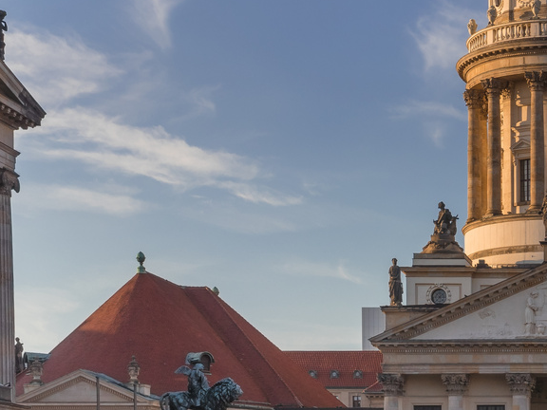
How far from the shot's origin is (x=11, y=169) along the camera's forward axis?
57.2 meters

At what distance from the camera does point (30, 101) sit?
5796 cm

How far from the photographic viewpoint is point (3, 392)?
3748 centimetres

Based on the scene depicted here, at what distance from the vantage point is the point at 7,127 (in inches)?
2256
